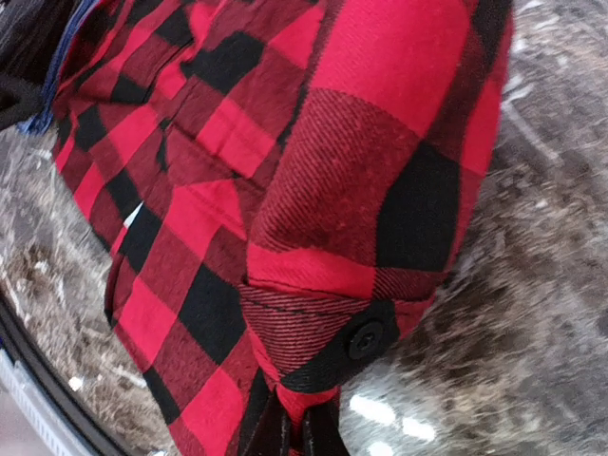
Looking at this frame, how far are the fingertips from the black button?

Approx. 4.0 centimeters.

